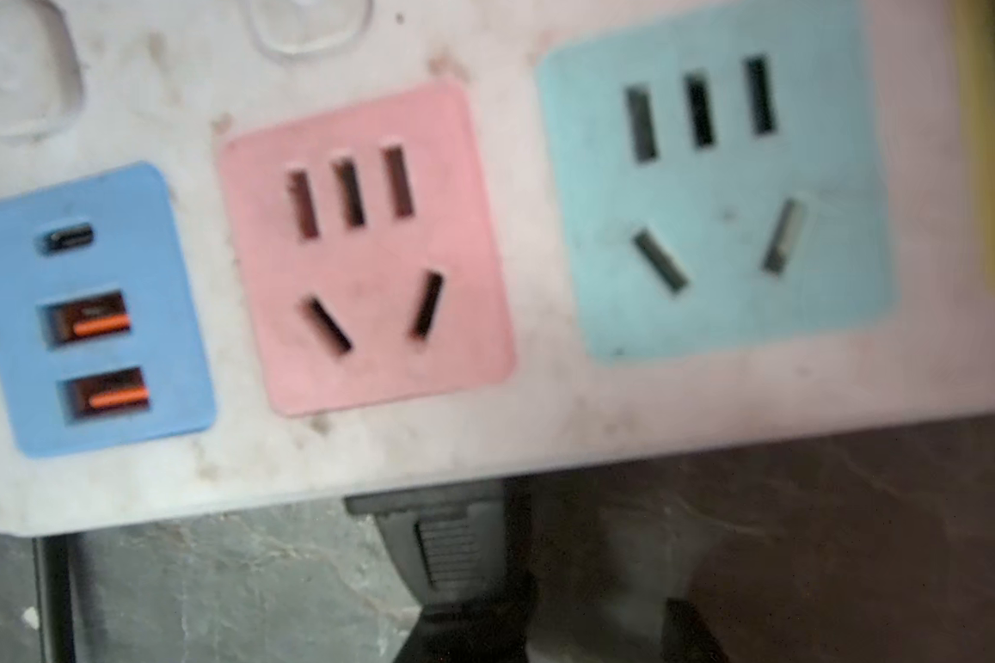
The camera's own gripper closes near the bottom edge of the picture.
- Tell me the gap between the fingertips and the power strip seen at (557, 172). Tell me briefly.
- My estimate: 72 millimeters.
